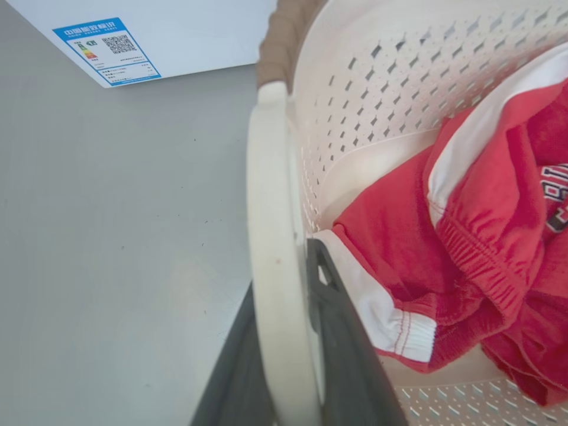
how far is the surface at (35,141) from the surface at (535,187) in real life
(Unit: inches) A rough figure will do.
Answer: 16 inches
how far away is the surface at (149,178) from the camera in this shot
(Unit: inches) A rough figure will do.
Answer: 11 inches
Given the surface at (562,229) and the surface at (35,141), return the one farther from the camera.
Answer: the surface at (35,141)
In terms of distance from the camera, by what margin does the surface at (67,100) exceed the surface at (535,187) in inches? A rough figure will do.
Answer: 6 inches
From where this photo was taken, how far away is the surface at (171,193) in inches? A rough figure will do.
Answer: 11 inches
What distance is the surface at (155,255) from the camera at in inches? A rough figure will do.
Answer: 11 inches
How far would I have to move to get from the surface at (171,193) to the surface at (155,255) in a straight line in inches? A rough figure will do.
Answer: 2 inches
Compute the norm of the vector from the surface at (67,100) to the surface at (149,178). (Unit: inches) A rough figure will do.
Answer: 5 inches
